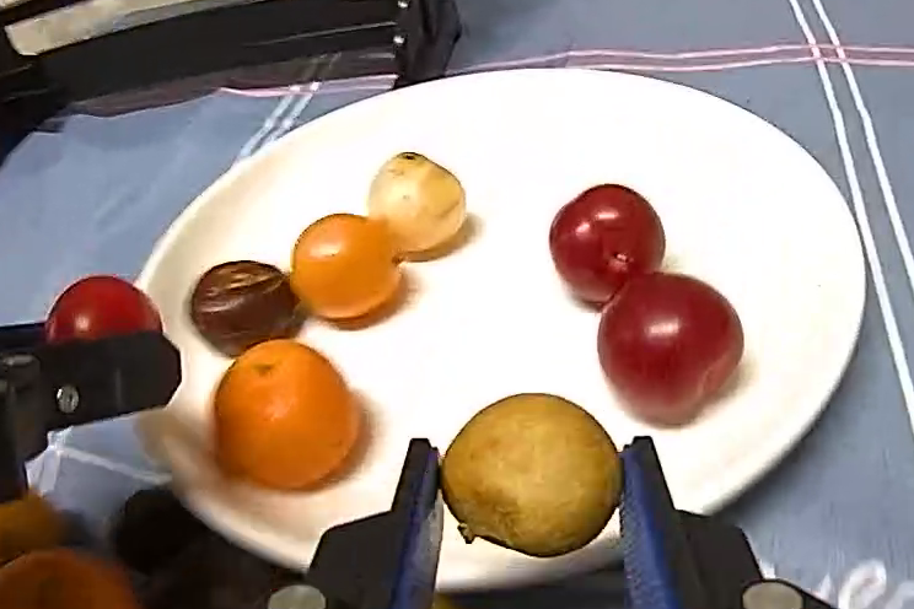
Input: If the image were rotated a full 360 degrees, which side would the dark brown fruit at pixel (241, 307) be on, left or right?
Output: left
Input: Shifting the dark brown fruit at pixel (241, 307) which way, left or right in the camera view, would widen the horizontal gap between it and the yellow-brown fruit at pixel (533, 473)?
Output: left
